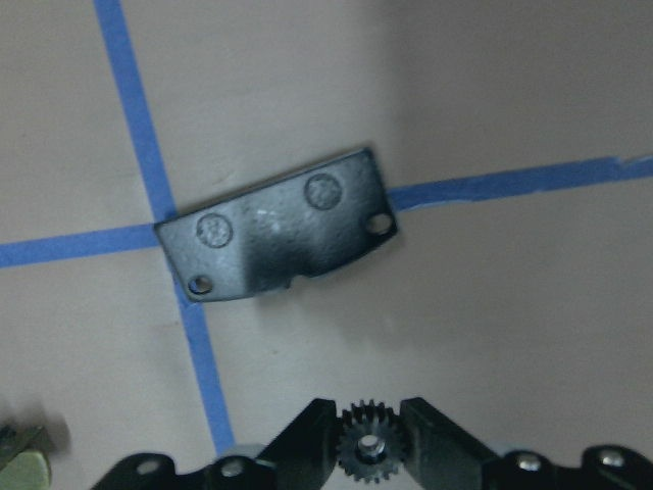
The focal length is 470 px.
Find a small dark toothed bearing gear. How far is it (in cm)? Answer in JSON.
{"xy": [372, 446], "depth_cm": 12.3}
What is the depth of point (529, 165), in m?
0.181
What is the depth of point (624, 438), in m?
0.208
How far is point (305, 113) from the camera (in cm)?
17.9
